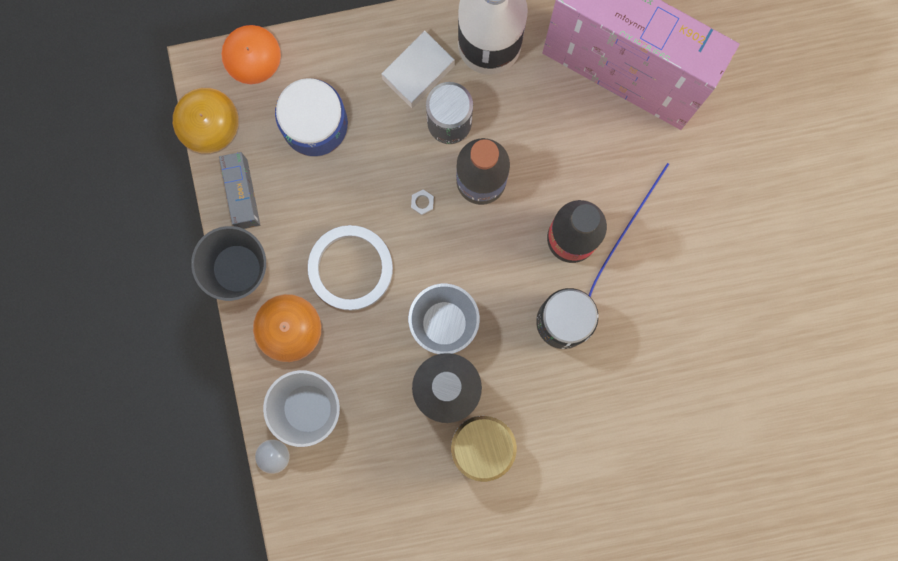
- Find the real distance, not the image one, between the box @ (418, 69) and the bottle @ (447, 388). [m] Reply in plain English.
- approx 0.46 meters
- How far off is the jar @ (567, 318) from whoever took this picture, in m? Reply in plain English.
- The jar @ (567, 318) sits about 2.11 meters away.
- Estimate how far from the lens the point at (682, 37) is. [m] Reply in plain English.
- Looks like 1.98 meters.
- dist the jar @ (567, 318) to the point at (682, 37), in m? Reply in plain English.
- ~0.34 meters
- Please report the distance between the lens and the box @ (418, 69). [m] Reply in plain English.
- Somewhere near 2.23 meters.
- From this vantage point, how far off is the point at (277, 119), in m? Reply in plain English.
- About 2.18 meters.
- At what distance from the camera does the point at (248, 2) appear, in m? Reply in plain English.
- I'd estimate 2.98 meters.
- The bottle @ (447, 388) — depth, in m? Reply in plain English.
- Its depth is about 1.95 meters.
